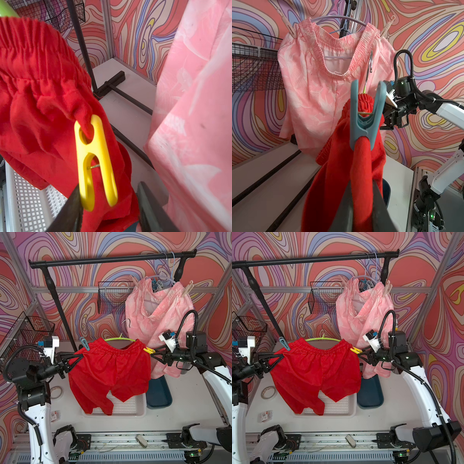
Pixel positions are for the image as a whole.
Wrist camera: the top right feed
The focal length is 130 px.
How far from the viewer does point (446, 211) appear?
614mm

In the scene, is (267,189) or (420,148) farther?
(420,148)

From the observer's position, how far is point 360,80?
448 millimetres

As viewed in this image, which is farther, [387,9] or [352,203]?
[387,9]

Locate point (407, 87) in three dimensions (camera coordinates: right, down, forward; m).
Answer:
(0.216, -0.097, 0.445)

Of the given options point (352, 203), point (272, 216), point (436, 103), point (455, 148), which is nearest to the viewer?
point (352, 203)

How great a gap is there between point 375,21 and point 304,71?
24.89 inches

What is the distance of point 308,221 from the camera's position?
110 millimetres

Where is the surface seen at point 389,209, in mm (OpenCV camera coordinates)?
(186, 392, 566)

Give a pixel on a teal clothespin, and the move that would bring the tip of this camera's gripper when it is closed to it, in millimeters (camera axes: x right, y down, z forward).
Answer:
(365, 118), offset (3, -48, -4)

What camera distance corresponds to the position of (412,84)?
1.465 feet

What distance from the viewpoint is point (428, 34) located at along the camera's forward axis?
0.656 meters

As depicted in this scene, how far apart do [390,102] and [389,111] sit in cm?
2.9

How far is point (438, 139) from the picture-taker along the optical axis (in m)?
0.749

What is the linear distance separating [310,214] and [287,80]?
38.4 cm

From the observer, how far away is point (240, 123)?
590 millimetres

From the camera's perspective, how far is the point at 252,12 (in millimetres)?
475

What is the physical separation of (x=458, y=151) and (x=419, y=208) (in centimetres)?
30.0
